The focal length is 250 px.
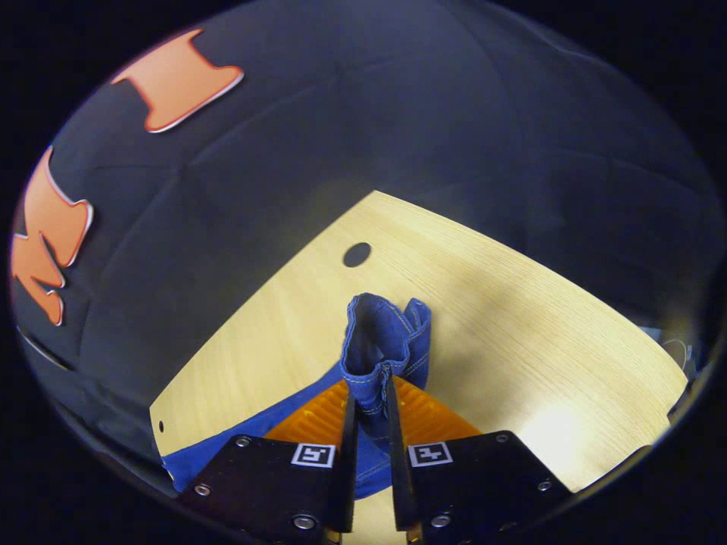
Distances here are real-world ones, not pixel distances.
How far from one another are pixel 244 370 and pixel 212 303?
0.593 ft

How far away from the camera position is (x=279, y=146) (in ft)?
1.076

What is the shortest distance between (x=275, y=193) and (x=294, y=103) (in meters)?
0.184

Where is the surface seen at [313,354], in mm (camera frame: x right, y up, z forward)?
(-68, -128, 312)

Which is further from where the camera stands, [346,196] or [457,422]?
[346,196]

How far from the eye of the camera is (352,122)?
1.197ft

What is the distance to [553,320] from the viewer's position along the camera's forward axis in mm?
184

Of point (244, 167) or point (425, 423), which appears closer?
point (425, 423)

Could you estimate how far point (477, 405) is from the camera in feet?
0.572

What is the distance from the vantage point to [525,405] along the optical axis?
0.149 m

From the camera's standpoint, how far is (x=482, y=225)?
58.1cm

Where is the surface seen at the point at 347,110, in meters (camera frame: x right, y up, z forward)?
(-0.028, 0.327, 0.342)

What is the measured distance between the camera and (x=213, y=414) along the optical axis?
0.329 m

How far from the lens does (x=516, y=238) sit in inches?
22.91

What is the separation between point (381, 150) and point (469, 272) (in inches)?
13.34

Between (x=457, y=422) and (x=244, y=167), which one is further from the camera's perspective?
(x=244, y=167)

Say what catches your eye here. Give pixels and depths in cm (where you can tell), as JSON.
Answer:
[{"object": "table", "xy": [522, 303], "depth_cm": 21.4}, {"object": "jeans", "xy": [379, 325]}]

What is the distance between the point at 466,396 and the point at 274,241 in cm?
42.5
